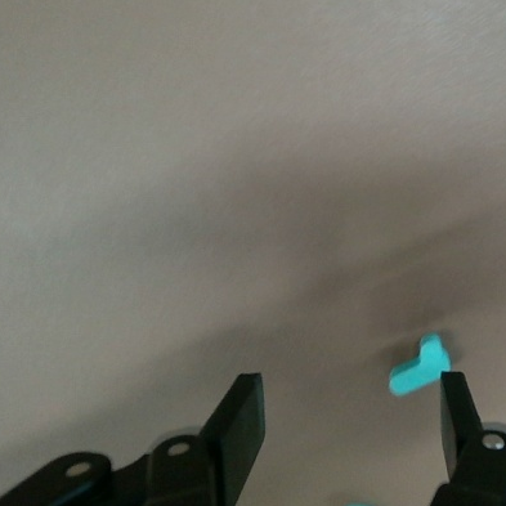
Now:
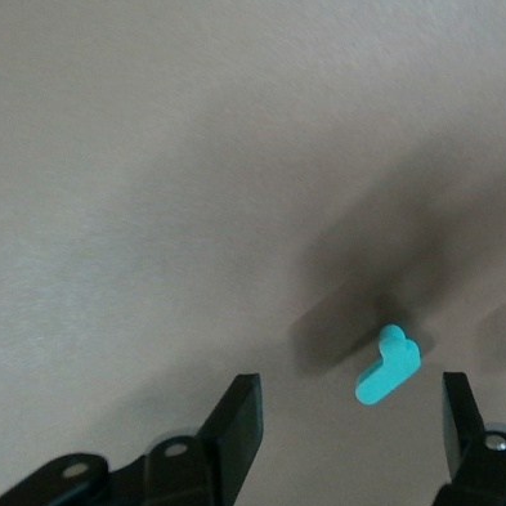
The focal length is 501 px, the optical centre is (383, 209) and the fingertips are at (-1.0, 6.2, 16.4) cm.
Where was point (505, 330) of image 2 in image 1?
out of view
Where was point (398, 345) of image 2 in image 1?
[435, 351]
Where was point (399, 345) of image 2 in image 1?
[436, 351]
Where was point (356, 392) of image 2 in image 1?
[389, 382]
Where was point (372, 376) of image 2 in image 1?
[406, 371]
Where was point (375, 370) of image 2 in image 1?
[410, 367]
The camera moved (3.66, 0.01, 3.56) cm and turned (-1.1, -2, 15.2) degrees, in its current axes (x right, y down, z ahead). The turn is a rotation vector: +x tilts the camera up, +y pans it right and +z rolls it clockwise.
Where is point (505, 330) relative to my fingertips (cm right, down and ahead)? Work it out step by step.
In image 1: out of view, so can't triangulate
Depth by eye ≈ 17.0 cm
Right of the camera = (x − centre x) × depth ÷ focal length = (505 − 383) × 17.0 ÷ 501 = 4.1 cm
Down from the camera = (y − centre y) × depth ÷ focal length = (330 − 209) × 17.0 ÷ 501 = 4.1 cm
From the fingertips = (right, down, depth) − fingertips = (4.1, 4.1, 17.0) − (-1.0, 6.2, 16.4) = (5.1, -2.1, 0.6) cm
Is that point where the fingertips would close? no
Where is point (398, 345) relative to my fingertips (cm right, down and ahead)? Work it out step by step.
In image 1: (435, 351)
Lens distortion: small
Without the rotation = (435, 351) rotated by (1.1, 2, -15.2) degrees = (486, 321)
Parallax in x = 486 − 398 = 88 px
Pixels from centre = 486 − 383 = 103 px
Depth = (focal length × move right − pixels from centre × move ahead) ÷ parallax = (501 × 3.66 − 103 × 3.56) ÷ 88 = (1833.66 − 366.68) ÷ 88 = 1466.98 ÷ 88 = 16.7 cm
Right of the camera = (x − centre x) × depth ÷ focal length = (398 − 383) × 16.7 ÷ 501 = 0.5 cm
Down from the camera = (y − centre y) × depth ÷ focal length = (345 − 209) × 16.7 ÷ 501 = 4.5 cm
From the fingertips = (right, down, depth) − fingertips = (0.5, 4.5, 16.7) − (-1.0, 6.2, 16.4) = (1.5, -1.7, 0.3) cm
Is that point where the fingertips would close? maybe
